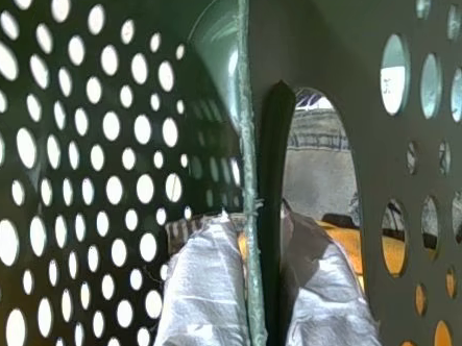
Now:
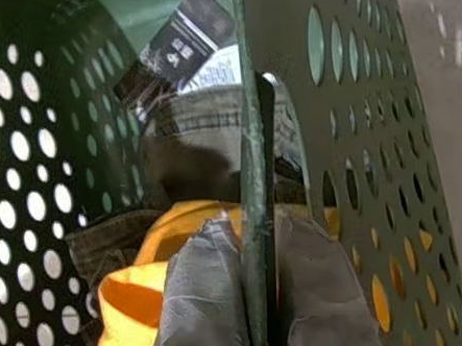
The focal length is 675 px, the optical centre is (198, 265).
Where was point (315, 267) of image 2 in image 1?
on the gripper
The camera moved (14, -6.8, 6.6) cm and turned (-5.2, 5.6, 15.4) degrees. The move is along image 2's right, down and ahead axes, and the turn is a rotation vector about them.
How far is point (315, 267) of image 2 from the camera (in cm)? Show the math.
Same point in image 1: it moves with the camera, so can't triangulate
Estimated depth ≈ 11.5 cm
